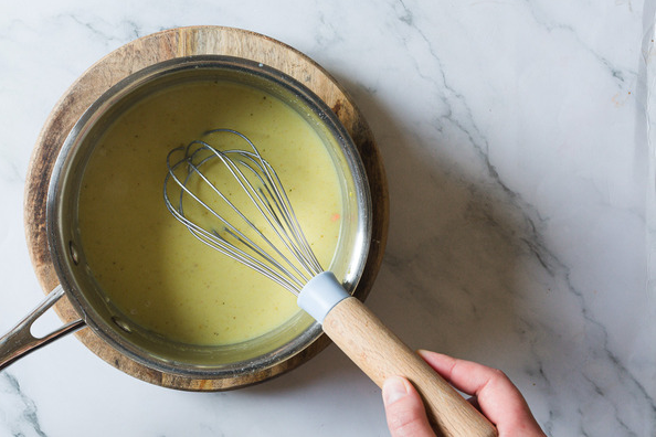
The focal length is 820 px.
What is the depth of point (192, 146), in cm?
49.0
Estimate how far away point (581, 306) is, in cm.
52.6
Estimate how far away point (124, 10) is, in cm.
53.1
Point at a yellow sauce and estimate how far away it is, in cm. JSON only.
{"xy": [164, 245], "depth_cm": 48.9}
